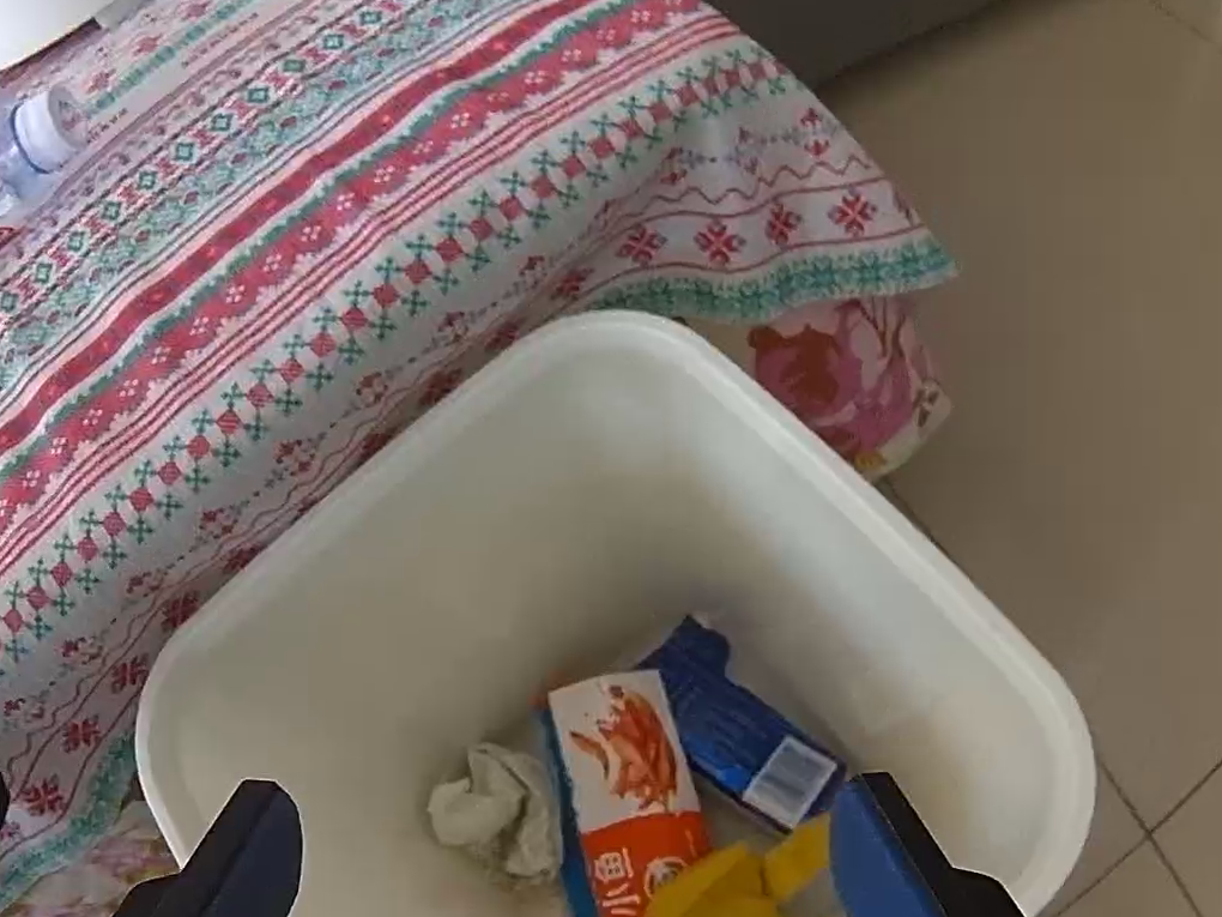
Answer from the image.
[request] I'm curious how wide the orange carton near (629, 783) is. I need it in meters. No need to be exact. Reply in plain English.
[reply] The breadth of the orange carton near (629, 783) is about 0.06 m.
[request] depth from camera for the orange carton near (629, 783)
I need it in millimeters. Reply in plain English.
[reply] The estimated depth of the orange carton near (629, 783) from the camera is 361 mm.
